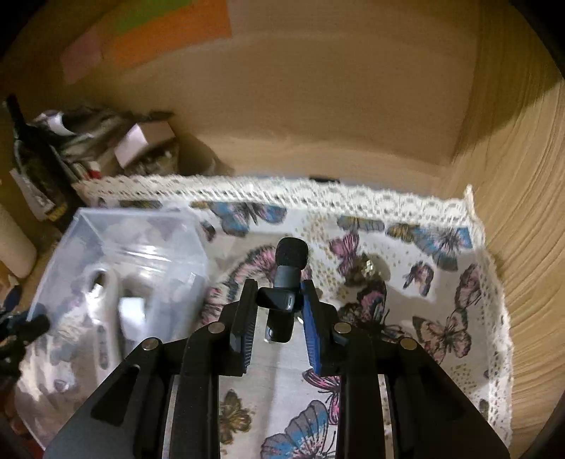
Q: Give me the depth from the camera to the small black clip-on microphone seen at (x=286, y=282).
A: approximately 4.4 inches
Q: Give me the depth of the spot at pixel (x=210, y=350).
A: approximately 2.5 inches
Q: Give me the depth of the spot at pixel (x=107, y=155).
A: approximately 9.5 inches
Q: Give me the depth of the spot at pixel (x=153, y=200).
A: approximately 10.4 inches
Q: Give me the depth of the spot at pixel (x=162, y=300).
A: approximately 7.1 inches
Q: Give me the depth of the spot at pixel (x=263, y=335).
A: approximately 6.4 inches
